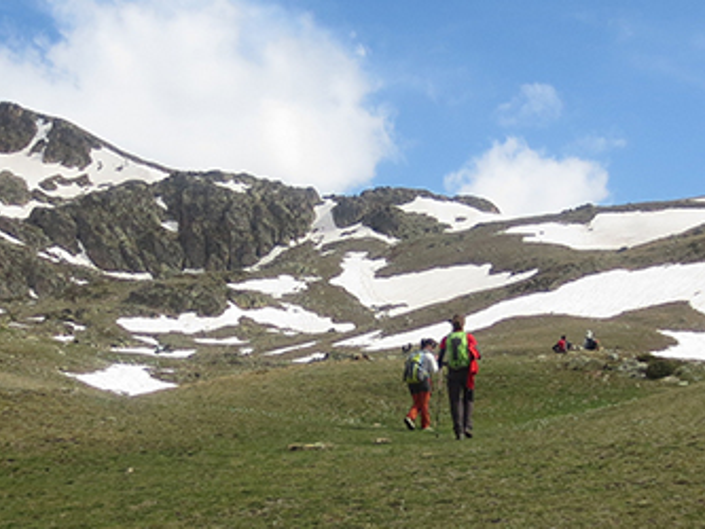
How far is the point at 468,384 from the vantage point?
69.1 feet

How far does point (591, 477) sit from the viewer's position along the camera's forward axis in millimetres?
13809

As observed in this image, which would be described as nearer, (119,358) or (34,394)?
(34,394)

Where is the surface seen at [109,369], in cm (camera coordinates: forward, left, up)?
(6467, 1739, -747)

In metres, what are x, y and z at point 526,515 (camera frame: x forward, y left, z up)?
(11.64, -2.23, -3.22)

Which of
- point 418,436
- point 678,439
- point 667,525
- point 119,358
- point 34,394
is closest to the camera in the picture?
point 667,525

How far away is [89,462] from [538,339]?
63.3m

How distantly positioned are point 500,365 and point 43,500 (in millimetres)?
26560

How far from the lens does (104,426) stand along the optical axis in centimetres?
2268

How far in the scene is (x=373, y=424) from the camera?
27.4 m

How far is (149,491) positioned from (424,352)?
911 centimetres

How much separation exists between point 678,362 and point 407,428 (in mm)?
16527

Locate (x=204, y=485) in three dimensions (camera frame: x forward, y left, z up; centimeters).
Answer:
(1520, 249, -371)

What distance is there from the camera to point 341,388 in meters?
35.4

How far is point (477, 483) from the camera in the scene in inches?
549

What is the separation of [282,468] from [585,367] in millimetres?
22709

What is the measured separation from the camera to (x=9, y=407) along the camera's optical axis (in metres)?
24.5

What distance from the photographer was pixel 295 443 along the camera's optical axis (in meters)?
20.3

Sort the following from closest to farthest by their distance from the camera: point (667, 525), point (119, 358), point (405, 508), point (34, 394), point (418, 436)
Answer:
point (667, 525)
point (405, 508)
point (418, 436)
point (34, 394)
point (119, 358)

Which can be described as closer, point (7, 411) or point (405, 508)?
point (405, 508)

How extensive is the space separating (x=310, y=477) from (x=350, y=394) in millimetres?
18814

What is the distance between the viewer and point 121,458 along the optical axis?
61.0 feet

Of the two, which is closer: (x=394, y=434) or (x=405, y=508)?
(x=405, y=508)
